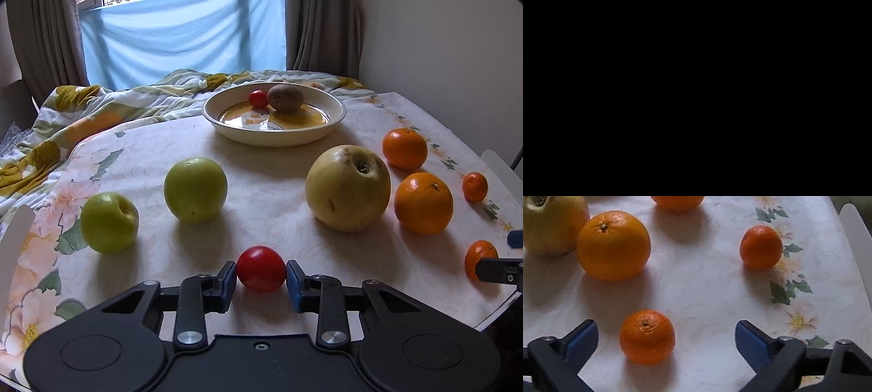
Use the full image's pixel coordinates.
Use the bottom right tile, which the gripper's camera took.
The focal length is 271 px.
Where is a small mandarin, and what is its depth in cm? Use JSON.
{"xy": [647, 337], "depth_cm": 15.3}
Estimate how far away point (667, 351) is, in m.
0.156
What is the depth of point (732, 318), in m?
0.186
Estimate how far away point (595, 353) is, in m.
0.171
